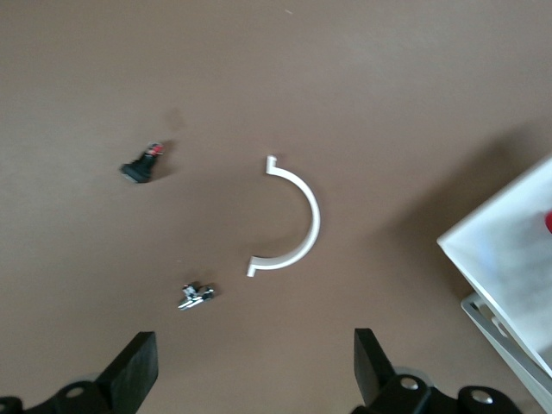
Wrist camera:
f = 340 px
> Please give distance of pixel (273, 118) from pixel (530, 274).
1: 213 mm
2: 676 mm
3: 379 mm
3
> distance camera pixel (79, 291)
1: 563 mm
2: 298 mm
1
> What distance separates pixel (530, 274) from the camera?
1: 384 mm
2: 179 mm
1
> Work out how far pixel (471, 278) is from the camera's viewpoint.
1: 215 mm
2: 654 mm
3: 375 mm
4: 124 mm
3
